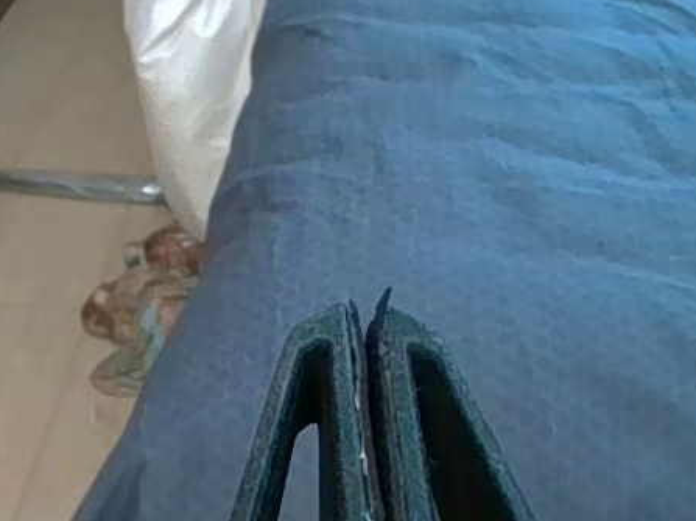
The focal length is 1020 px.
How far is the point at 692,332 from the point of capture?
383mm

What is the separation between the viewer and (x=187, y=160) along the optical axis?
3.232ft

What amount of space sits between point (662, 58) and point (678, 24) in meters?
0.044

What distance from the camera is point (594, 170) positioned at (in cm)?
45.6

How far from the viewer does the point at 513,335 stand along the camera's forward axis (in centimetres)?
37.8

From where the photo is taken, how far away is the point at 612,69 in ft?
1.719

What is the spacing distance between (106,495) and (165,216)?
3.100 ft

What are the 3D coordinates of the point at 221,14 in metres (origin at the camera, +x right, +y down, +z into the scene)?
(-0.112, -0.212, 0.913)

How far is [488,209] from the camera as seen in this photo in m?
0.429

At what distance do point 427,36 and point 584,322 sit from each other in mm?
222

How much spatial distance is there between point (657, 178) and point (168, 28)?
589 millimetres

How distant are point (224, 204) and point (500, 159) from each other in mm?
133

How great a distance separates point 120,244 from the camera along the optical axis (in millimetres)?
1264

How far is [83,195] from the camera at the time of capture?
1347 millimetres

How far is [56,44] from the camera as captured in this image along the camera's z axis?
166.8 centimetres

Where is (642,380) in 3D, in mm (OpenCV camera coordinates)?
(105, 44, 369)

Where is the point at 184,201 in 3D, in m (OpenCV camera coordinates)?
(-0.165, -0.057, 1.024)
